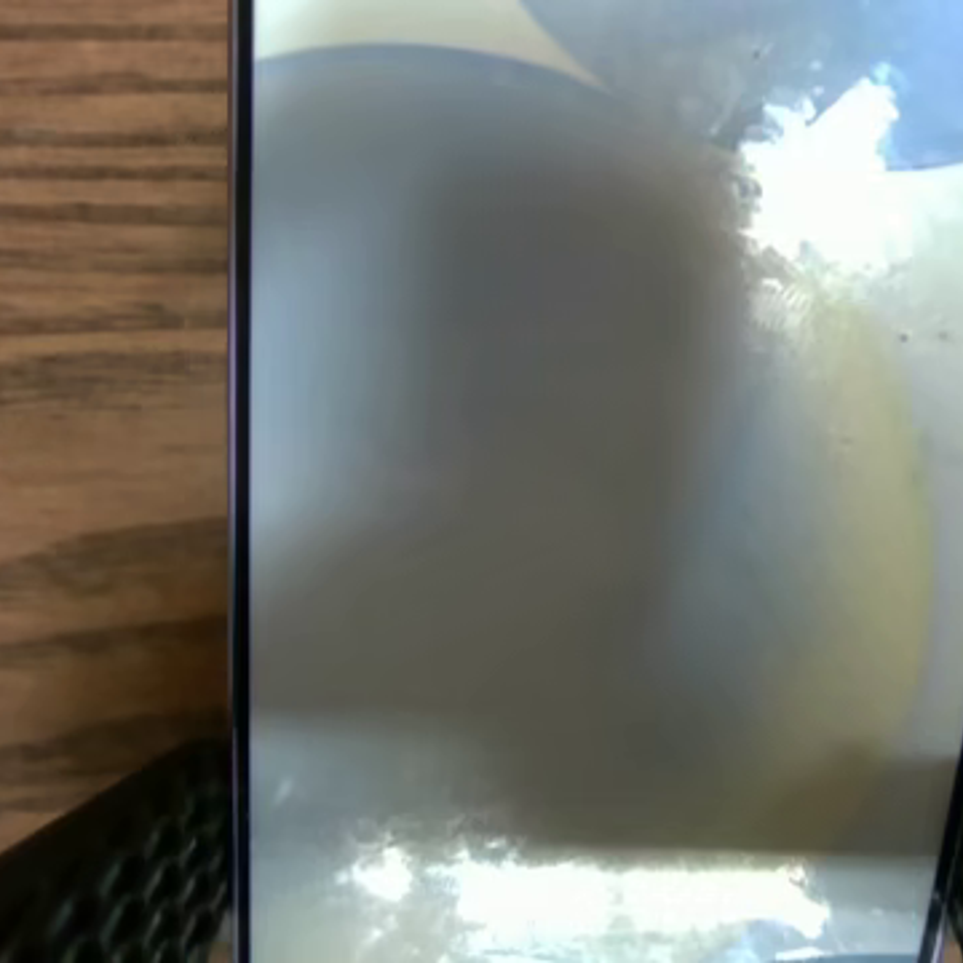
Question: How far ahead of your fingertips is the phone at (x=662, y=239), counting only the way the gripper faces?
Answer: 0.6 centimeters in the pointing direction.

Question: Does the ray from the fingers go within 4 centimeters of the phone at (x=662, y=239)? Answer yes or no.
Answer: No

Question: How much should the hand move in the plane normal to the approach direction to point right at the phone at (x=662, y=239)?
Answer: You'd move 0.9 centimeters to the right and 5.8 centimeters up.

